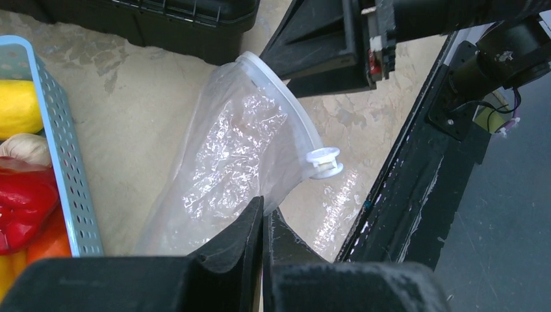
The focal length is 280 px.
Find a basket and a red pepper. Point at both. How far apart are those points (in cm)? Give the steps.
Basket: at (21, 65), depth ~ 29.6 cm
Red pepper: at (29, 195), depth ~ 22.4 cm
Gap across the image ~ 14.8 cm
Depth gap = 29.6 - 22.4 = 7.2 cm
Straight-line distance = sqrt(gap across the image**2 + depth gap**2) = sqrt(14.8**2 + 7.2**2) = 16.5 cm
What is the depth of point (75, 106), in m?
0.350
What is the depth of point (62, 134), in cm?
29.3
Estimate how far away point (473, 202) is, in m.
0.415
